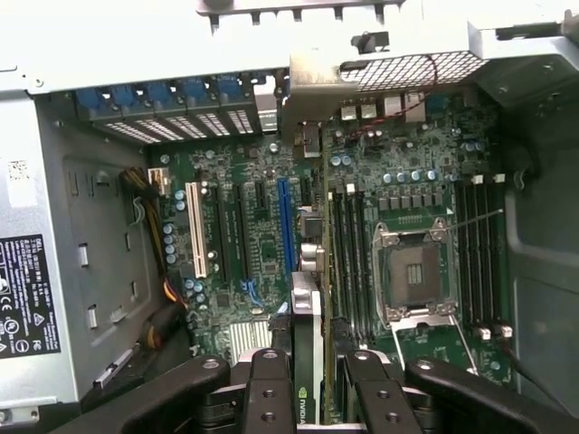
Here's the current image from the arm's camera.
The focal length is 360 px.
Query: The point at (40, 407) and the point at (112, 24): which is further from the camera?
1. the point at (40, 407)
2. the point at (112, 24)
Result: 2.
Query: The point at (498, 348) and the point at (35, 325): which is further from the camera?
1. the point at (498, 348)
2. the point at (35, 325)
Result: 1.
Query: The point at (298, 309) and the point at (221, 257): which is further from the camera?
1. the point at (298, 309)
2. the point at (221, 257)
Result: 2.
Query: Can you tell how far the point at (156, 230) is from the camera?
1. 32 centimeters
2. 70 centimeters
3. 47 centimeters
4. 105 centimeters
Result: 1.
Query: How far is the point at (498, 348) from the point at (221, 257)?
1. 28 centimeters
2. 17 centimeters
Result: 1.
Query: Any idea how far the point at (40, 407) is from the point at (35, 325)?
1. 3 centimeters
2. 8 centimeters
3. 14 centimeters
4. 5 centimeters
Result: 4.
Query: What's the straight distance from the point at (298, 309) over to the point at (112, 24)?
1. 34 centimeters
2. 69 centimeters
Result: 1.
